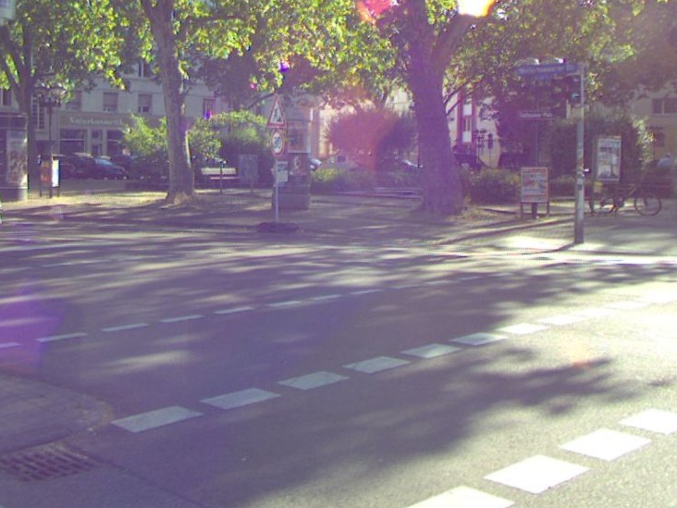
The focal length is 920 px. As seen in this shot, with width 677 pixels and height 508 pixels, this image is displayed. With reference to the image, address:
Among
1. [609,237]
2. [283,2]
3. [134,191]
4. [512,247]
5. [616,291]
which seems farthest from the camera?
[134,191]

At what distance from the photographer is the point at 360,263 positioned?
1274 centimetres

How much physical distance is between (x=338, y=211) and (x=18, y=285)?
48.9 feet

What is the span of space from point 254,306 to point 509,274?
164 inches

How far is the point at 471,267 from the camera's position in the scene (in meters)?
12.6

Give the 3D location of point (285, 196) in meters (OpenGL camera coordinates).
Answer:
(-1.49, 1.51, -25.91)

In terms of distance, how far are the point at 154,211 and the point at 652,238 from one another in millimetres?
11211

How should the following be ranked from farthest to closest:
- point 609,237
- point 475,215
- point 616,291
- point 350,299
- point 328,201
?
point 328,201, point 475,215, point 609,237, point 616,291, point 350,299

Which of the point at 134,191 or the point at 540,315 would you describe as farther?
the point at 134,191

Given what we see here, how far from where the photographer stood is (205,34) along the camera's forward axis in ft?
117

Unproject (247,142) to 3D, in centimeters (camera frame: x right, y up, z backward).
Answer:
(-383, 456, -3926)

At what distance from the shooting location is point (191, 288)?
1005cm

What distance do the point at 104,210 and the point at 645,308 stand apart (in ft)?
54.0

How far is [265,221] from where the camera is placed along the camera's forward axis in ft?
66.0

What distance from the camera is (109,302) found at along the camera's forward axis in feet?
29.8

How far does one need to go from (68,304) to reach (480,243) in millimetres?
10092

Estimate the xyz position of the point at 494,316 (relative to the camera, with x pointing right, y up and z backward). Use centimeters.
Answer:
(133, -52, -894)

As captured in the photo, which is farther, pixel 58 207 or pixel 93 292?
pixel 58 207

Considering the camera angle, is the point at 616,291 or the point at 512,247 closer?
the point at 616,291

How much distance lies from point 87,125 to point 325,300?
67164 millimetres

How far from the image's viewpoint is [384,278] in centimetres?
1134

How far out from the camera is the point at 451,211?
2414 centimetres

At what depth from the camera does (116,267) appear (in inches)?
454
